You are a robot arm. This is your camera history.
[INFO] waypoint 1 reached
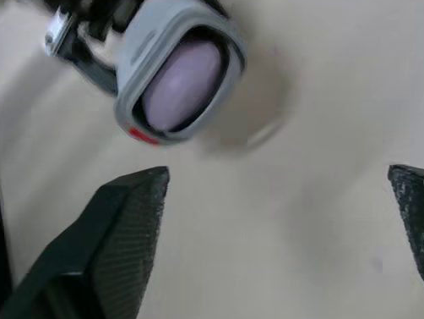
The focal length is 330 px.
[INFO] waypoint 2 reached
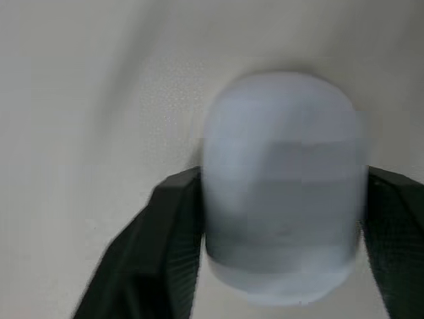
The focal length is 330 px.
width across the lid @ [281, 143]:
4 cm
